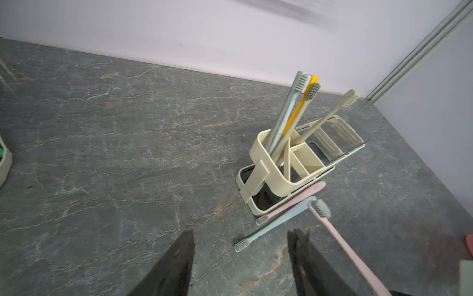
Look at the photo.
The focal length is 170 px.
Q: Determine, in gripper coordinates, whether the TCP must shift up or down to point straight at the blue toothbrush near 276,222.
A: down
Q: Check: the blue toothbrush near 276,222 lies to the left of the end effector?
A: no
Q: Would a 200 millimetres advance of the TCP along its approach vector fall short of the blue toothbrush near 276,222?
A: no
